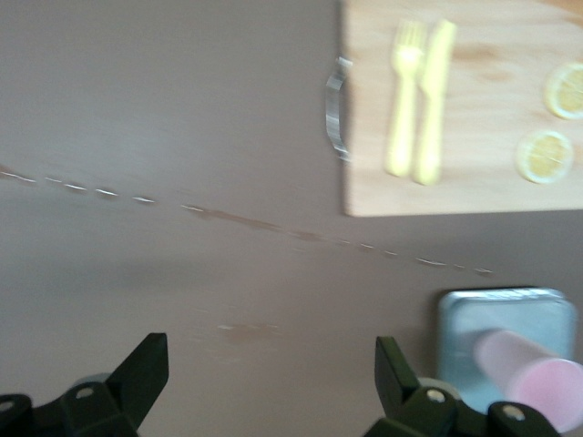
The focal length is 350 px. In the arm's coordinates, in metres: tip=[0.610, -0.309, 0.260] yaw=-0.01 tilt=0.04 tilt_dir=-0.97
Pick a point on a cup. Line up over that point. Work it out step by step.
Cup: at (537, 377)
Going straight down, the gripper lands at: (281, 249)
Error right in the image ≈ 0.239 m
Error up in the image ≈ -0.107 m
Image right, in the arm's axes = (cos(yaw), sin(yaw)) = (cos(-0.01), sin(-0.01)) = (1.000, -0.010)
Image up, in the arm's axes = (-sin(yaw), cos(yaw)) = (0.010, 1.000)
Move = error right · image right + error up · image up = 0.239 · (1.000, -0.010) + (-0.107) · (0.010, 1.000) = (0.238, -0.109) m
Target = tip + move = (0.610, -0.309) + (0.238, -0.109) = (0.848, -0.418) m
Distance to move = √(0.238² + (-0.109)²) = 0.262 m
Lined up before the move (within 0.02 m)? 0.262 ≥ 0.02, so no
